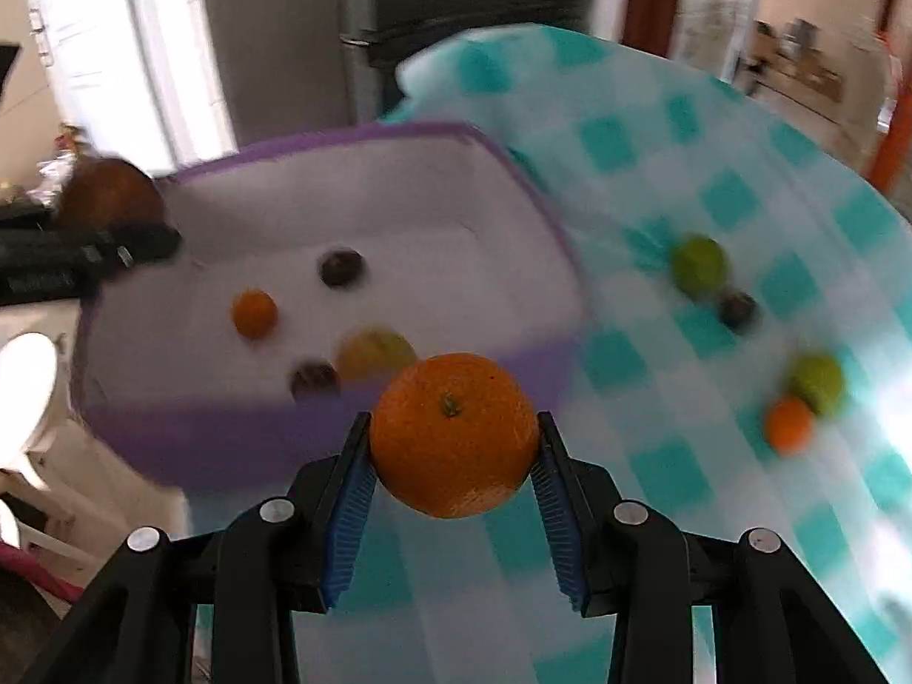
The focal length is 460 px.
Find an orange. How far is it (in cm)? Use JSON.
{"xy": [451, 431], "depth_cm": 10.1}
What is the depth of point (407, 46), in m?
0.613
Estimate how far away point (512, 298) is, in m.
0.370
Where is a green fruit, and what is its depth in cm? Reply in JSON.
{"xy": [699, 261], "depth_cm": 38.0}
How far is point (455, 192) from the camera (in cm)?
42.8
